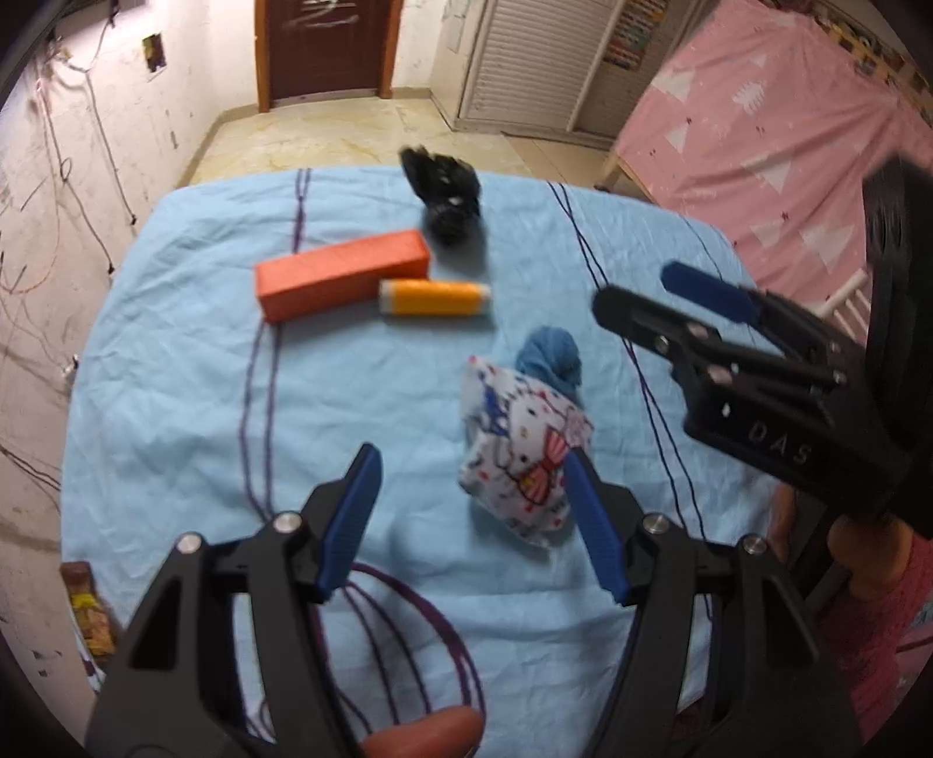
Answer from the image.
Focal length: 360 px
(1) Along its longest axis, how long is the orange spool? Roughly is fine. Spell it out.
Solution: six centimetres
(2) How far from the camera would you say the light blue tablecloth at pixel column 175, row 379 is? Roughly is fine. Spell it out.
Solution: fourteen centimetres
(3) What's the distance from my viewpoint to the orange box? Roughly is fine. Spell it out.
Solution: sixteen centimetres
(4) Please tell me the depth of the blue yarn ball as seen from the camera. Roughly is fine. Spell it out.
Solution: sixteen centimetres
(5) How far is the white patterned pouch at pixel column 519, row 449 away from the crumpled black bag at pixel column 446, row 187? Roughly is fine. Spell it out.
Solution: fifteen centimetres
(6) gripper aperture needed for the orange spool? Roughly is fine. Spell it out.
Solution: two centimetres
